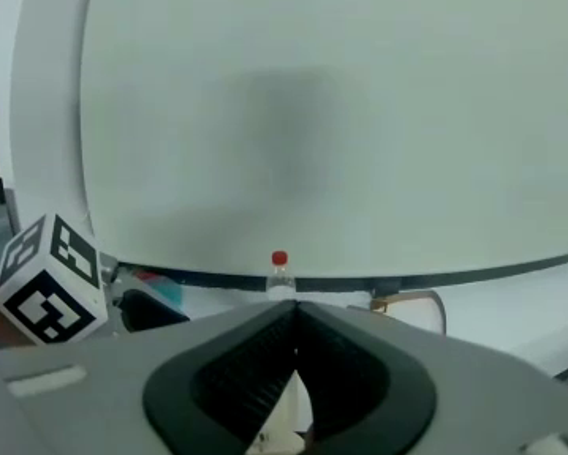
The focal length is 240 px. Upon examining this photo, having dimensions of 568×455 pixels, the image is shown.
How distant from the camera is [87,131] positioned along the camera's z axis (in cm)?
53.4

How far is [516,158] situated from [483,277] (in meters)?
0.429

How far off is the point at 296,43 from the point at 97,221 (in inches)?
29.01

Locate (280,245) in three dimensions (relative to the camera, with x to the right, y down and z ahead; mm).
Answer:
(-8, 45, 587)

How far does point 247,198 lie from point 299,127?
20.3cm

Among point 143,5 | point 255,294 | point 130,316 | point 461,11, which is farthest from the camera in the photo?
point 255,294

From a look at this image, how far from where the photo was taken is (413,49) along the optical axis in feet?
1.275

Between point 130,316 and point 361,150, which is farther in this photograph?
point 361,150

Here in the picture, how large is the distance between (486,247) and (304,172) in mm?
542

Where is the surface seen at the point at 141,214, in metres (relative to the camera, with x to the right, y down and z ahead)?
(-0.385, -0.026, 0.599)

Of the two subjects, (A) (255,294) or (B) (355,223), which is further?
(A) (255,294)

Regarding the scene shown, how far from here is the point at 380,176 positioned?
0.501m

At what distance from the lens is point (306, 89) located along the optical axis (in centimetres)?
44.9

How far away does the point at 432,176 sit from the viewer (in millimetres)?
488

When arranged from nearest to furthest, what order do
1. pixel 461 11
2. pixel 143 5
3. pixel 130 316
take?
pixel 130 316 → pixel 461 11 → pixel 143 5

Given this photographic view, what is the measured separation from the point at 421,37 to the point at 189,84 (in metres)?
0.547

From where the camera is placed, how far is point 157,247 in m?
0.629

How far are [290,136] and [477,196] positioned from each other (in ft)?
1.609

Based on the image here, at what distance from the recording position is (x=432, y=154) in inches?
18.48

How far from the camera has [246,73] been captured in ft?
1.469

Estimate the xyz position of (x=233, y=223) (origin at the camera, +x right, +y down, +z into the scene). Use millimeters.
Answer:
(-123, -8, 578)

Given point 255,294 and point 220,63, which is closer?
point 220,63

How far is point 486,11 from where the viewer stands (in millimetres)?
317
